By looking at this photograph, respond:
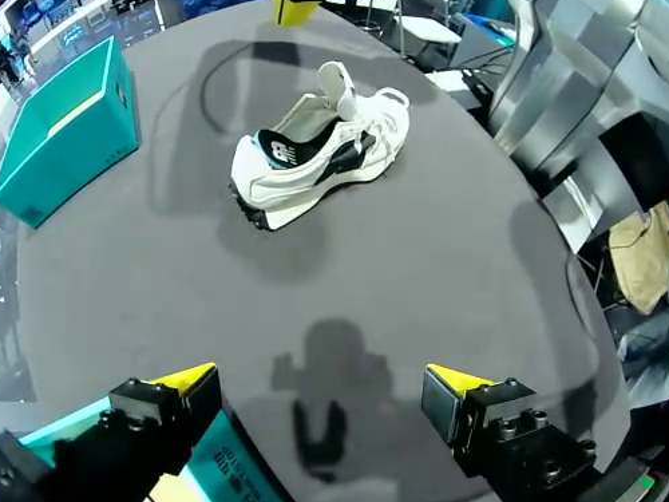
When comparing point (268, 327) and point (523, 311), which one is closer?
point (268, 327)

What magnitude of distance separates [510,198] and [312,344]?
400 millimetres

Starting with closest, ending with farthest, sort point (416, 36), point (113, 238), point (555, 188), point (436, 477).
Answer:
point (436, 477) → point (113, 238) → point (555, 188) → point (416, 36)

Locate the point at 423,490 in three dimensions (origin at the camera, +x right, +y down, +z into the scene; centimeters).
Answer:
(11.3, 29.9, 24.7)

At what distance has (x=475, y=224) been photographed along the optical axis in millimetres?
390

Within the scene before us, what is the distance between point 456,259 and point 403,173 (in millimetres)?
150

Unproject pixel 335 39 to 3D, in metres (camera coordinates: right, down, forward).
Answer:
(0.001, -0.526, 0.559)

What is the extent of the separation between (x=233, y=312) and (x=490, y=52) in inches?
52.30

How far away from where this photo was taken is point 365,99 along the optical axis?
1.164 feet

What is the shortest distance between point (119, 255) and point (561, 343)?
69.5cm

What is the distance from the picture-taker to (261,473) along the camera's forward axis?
243 mm

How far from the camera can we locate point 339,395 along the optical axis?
0.29 metres

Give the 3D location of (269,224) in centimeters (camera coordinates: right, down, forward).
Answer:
(-8.1, -3.4, 34.7)

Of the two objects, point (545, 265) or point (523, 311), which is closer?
point (523, 311)

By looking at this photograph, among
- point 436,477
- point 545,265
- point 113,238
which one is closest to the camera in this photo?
point 436,477

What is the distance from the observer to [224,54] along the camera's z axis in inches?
20.36

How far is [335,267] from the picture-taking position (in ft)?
1.14

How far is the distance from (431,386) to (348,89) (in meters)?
0.27

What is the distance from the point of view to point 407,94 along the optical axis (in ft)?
1.61

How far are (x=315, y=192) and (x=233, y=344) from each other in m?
0.21

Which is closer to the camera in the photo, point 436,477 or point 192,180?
point 436,477

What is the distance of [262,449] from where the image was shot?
10.21 inches

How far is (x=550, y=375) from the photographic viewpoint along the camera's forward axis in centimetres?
31.0
